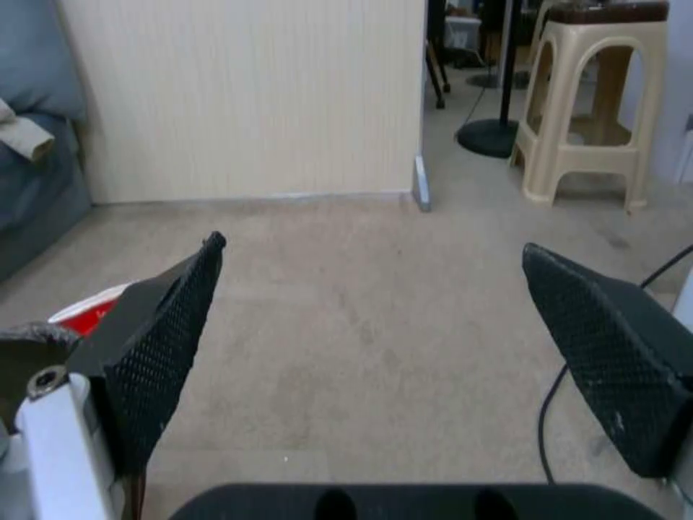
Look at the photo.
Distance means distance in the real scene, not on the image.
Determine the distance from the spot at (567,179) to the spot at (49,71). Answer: 68.5 inches
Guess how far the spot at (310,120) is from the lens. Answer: 47.0 inches
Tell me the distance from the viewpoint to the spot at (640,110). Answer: 42.1 inches
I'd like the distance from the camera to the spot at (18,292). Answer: 36.9 inches
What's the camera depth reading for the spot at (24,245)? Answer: 39.6 inches
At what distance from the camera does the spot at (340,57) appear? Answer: 44.1 inches
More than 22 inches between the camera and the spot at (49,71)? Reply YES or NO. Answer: YES
